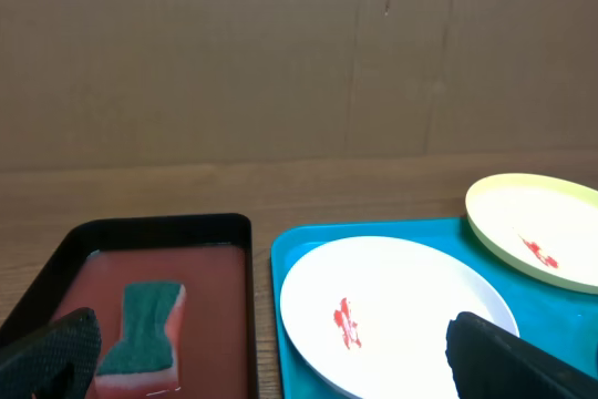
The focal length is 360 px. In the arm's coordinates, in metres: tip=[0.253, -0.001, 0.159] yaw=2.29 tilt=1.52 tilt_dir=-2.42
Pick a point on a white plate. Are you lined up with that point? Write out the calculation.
White plate: pixel (384, 310)
Spot straight below the gripper: below the image
Error right in the image ≈ 0.097 m
Error up in the image ≈ 0.162 m
Image right, in the arm's axes = (cos(yaw), sin(yaw)) = (cos(2.29), sin(2.29)) = (-0.659, 0.752)
Image up, in the arm's axes = (-sin(yaw), cos(yaw)) = (-0.752, -0.659)
Move = error right * image right + error up * image up = 0.097 * (-0.659, 0.752) + 0.162 * (-0.752, -0.659) = (-0.186, -0.034) m
Target = tip + move = (0.253, -0.001) + (-0.186, -0.034) = (0.067, -0.035) m
Length of the move = sqrt((-0.186)^2 + (-0.034)^2) = 0.189 m
Lined up (within 0.02 m)? 0.189 >= 0.02, so no
